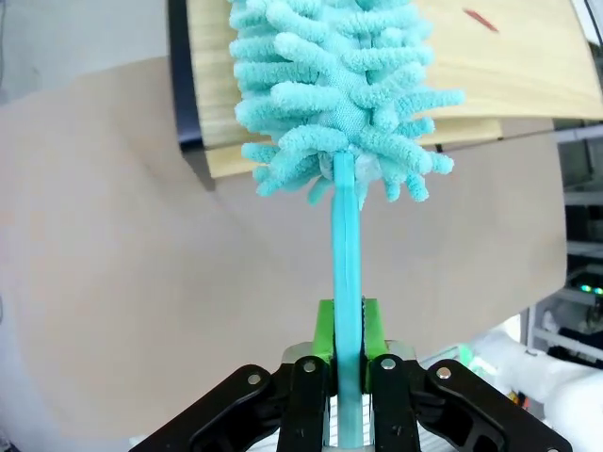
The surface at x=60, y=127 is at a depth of 417 millimetres.
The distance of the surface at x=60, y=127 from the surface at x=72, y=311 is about 287 millimetres.
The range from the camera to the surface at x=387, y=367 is 103 millimetres.
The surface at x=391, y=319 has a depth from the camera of 573 millimetres.
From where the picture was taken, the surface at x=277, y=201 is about 512 millimetres away.
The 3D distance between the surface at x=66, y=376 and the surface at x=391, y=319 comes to 576 millimetres.
